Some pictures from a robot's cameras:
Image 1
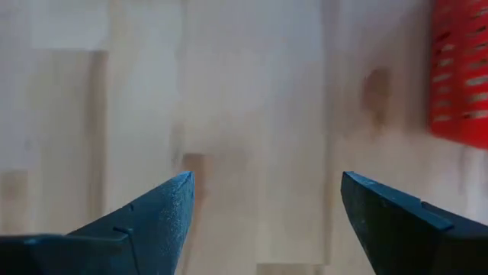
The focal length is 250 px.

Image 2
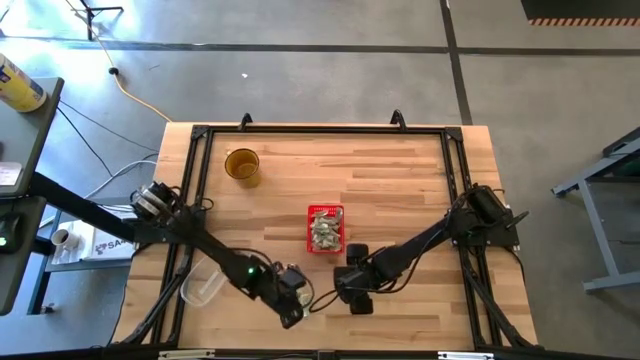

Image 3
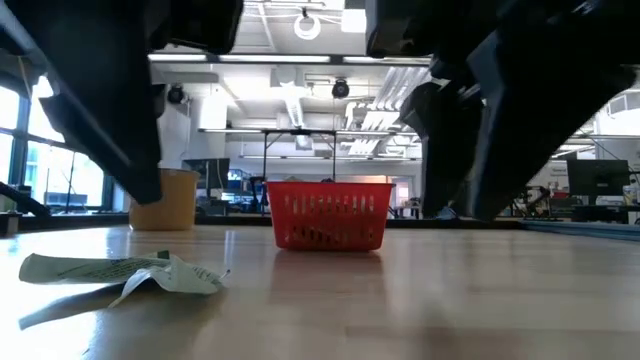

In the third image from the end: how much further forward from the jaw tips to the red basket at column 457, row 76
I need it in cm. That'd be 2.3 centimeters.
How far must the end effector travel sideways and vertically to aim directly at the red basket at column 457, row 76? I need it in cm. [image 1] Just 8.8 centimeters right and 4.2 centimeters up.
